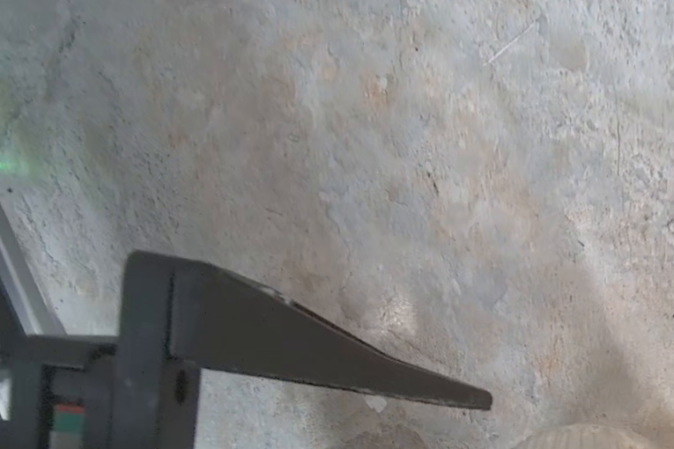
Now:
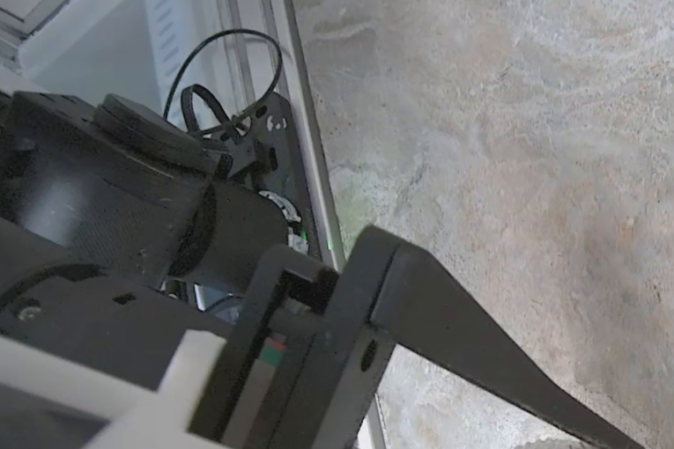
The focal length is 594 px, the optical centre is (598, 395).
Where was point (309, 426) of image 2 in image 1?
moved
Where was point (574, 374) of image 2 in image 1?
[340, 306]
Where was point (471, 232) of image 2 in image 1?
[163, 118]
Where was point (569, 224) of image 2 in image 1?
[299, 93]
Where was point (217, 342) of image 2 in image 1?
moved
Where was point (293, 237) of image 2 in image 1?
out of view
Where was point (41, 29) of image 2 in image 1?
out of view
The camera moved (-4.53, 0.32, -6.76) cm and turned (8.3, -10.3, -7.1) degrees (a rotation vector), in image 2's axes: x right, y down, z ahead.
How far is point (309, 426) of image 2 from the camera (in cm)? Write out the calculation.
In image 1: it moved, so can't triangulate
Estimated depth: about 14.2 cm
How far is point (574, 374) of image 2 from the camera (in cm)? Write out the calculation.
In image 1: (340, 306)
Lens distortion: small
With the camera's turn undone = (340, 306) rotated by (-8.3, 10.3, 7.1) degrees = (468, 373)
Shift in x = 468 - 574 = -106 px
Pixels from centre = 468 - 598 = -130 px
Depth = (focal length * move right - pixels from centre * move ahead) / shift = (594 * (-4.53) - (-130) * (-6.76)) / (-106) = (-2690.82 - 878.8) / (-106) = -3569.62 / (-106) = 33.7 cm
